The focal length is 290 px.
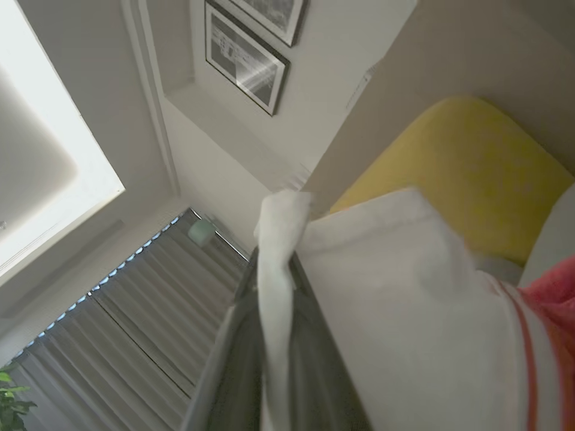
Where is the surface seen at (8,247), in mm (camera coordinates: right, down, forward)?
(-2425, 274, 2334)

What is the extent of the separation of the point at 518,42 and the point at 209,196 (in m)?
2.670

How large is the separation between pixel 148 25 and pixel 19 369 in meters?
3.510

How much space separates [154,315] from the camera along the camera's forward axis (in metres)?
3.242

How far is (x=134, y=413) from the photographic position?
9.283 feet

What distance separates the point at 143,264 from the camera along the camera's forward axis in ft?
11.256

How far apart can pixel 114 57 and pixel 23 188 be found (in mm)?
1241

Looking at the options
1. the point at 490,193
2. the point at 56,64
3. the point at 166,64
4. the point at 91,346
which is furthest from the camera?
the point at 91,346

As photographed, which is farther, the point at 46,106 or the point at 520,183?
the point at 46,106

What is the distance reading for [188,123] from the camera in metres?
2.155

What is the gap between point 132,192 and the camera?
10.099 feet

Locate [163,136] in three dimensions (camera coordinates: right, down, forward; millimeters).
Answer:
(-1140, -724, 2650)

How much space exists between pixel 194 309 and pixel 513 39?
348.0cm

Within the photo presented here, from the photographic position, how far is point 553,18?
0.717 metres

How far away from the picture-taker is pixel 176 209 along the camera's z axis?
374.9 cm

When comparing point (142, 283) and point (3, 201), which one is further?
point (142, 283)

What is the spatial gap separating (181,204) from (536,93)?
3.649 m

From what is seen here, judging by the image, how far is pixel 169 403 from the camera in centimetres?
294.1

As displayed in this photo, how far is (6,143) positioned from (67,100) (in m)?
0.493

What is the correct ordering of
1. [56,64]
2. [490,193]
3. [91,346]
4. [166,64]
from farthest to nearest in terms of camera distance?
[91,346] > [166,64] > [56,64] > [490,193]

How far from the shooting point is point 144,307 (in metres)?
3.244

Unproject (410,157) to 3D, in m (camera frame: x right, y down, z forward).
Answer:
(0.321, -0.151, 0.789)

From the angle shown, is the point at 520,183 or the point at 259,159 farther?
the point at 259,159
